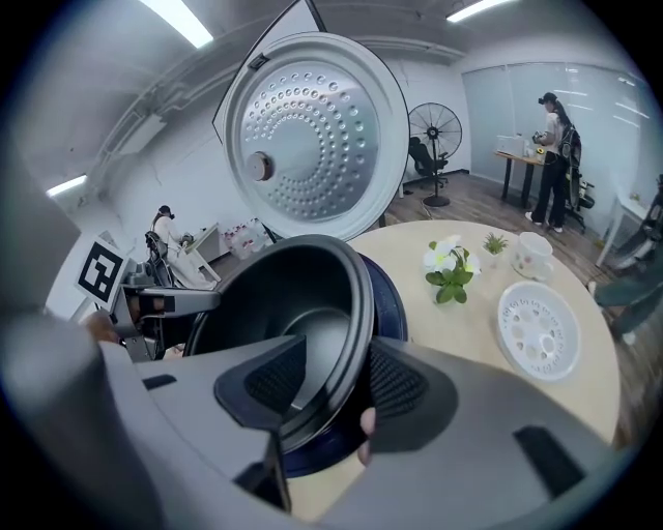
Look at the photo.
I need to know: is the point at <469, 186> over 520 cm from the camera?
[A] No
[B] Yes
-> A
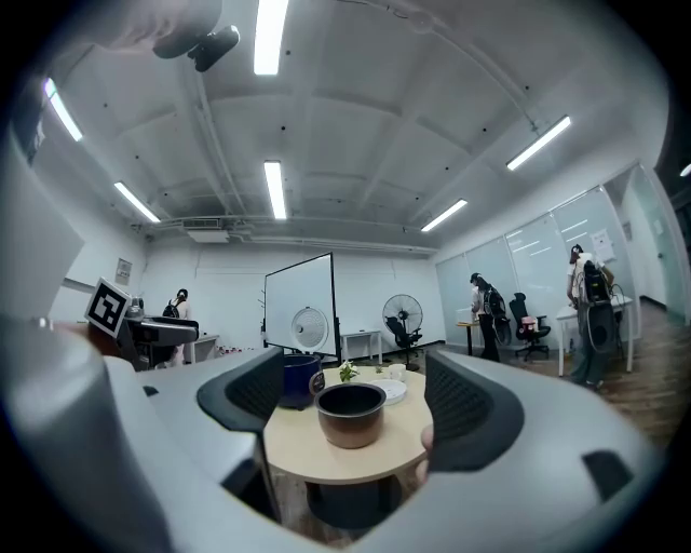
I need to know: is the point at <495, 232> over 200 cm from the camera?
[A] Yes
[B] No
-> A
